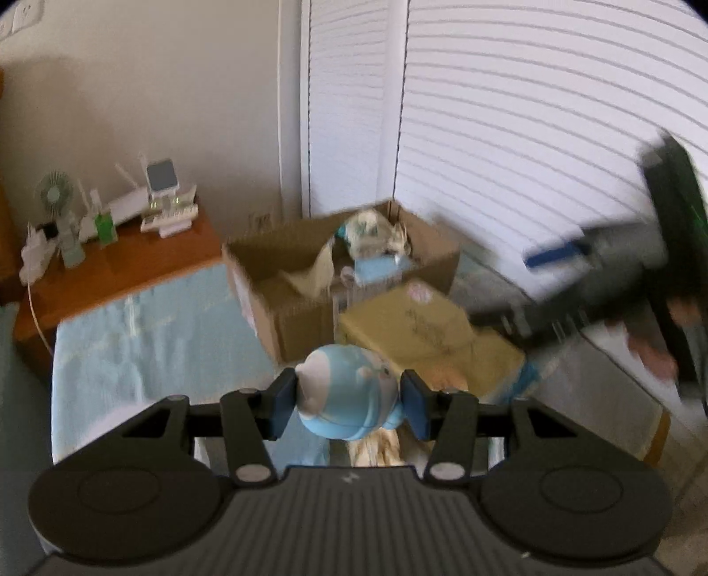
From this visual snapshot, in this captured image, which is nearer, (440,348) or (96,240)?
(440,348)

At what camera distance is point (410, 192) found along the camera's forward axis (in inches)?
21.82

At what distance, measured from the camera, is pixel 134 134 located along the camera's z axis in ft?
2.141

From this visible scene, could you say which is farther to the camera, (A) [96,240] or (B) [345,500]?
(A) [96,240]

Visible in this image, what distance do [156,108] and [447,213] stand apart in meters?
0.769

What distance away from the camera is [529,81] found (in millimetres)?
292

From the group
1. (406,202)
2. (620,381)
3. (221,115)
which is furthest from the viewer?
(221,115)

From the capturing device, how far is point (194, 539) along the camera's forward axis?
0.039 meters

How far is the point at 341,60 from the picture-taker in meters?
0.621

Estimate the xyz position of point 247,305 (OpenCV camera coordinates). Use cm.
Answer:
(-10.1, 0.8, 31.5)

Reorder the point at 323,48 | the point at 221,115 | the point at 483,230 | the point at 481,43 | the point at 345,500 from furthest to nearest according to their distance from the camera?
the point at 221,115
the point at 323,48
the point at 483,230
the point at 481,43
the point at 345,500

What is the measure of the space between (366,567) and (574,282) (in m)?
0.173

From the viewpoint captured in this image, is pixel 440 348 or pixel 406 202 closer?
pixel 440 348

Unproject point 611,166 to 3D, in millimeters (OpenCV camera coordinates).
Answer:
(284, -142, 251)

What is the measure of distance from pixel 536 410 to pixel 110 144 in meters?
0.972

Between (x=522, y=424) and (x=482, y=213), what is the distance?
0.423m

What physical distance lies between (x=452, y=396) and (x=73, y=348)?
1.374 feet

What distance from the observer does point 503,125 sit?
0.353 meters

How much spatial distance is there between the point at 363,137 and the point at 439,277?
17.83 inches

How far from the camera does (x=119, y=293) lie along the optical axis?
1.529 ft

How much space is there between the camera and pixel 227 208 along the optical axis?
0.941m

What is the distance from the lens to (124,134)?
63.3cm

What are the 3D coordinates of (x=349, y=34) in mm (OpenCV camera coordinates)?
(-1, -581, 558)
